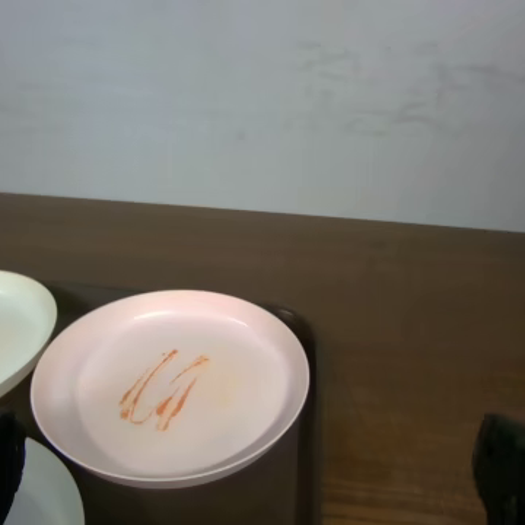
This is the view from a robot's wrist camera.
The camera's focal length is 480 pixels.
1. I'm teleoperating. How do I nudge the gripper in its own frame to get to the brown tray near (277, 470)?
right by 1.8 centimetres, down by 15.8 centimetres, forward by 13.2 centimetres
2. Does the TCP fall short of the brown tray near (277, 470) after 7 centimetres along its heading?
yes
